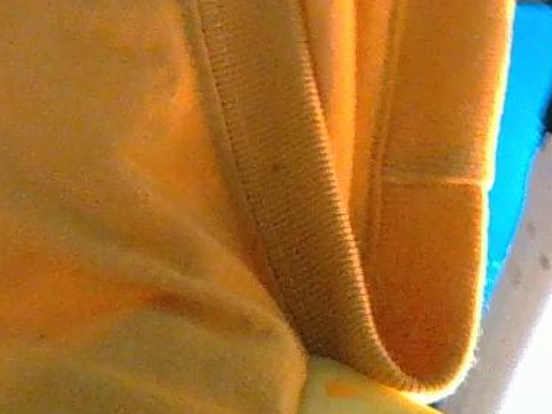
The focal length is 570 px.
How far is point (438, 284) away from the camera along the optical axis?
10.9 centimetres

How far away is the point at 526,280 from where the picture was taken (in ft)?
0.764

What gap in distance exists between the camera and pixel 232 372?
0.077 meters

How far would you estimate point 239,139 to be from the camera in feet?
0.296

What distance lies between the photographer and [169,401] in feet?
0.238

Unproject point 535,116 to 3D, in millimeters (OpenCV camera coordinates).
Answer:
(252, -89, 547)

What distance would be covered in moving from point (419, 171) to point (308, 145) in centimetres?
3.1

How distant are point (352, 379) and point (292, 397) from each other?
0.011 meters

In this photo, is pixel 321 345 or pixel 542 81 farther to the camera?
pixel 542 81

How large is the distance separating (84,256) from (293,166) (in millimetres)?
34

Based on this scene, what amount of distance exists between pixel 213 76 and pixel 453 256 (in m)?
0.056

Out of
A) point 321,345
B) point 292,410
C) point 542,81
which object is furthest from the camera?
point 542,81

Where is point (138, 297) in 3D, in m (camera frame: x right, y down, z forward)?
(-0.020, 0.013, 0.085)

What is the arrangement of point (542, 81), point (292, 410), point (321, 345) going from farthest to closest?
1. point (542, 81)
2. point (321, 345)
3. point (292, 410)

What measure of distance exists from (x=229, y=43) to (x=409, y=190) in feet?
0.150

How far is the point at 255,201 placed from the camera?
92 millimetres

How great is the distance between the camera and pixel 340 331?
0.302 feet

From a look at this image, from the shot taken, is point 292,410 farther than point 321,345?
No

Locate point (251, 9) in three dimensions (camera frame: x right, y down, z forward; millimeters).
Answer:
(-4, -31, 89)

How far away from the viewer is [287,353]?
0.084 meters

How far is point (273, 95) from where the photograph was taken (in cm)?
8.9

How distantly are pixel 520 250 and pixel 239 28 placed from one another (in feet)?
0.619
